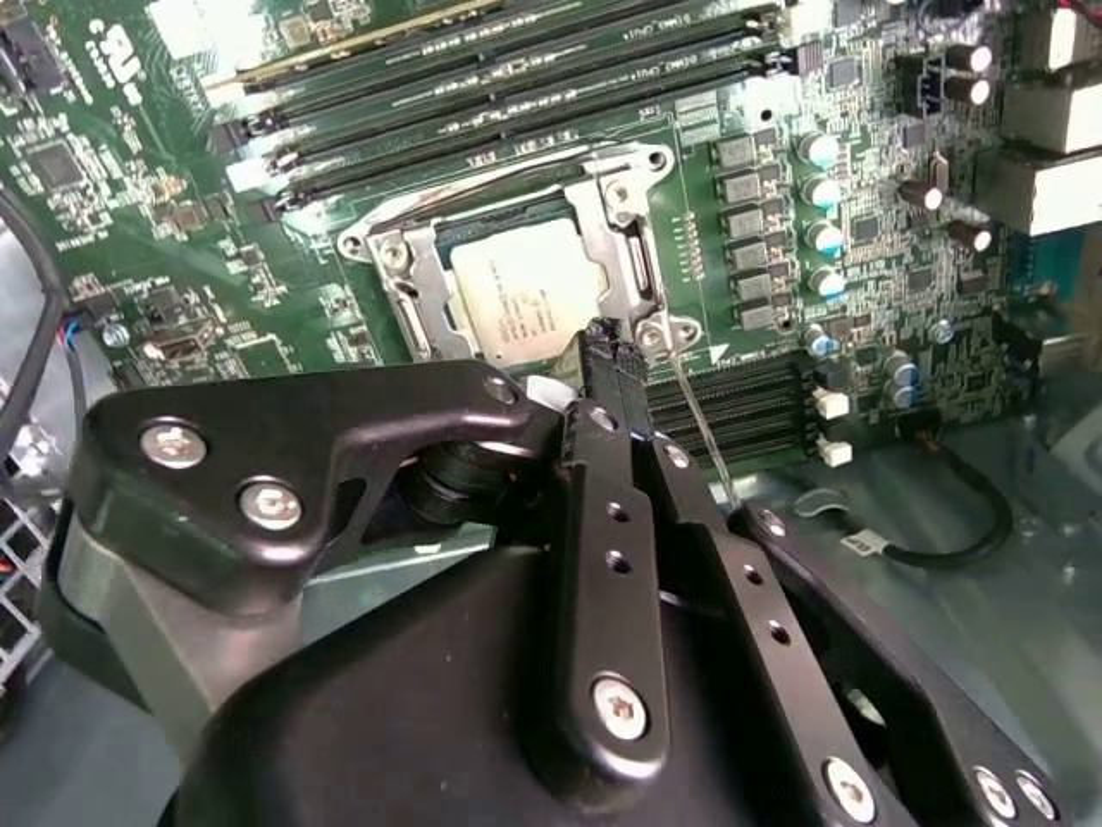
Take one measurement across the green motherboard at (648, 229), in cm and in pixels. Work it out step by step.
Physical span ≈ 29.1 cm
Edge pixels: (42, 229), (997, 229)
Apparent span = 997 - 42 = 955 px
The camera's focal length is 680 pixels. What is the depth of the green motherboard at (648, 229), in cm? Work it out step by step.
Distance = focal length · physical span / apparent span = 680 · 29.1 / 955 = 20.7 cm
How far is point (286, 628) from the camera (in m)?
0.070
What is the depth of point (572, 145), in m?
0.193
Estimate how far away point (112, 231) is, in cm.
20.6
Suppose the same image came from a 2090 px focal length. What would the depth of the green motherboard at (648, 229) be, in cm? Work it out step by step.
Distance = focal length · physical span / apparent span = 2090 · 29.1 / 955 = 63.7 cm
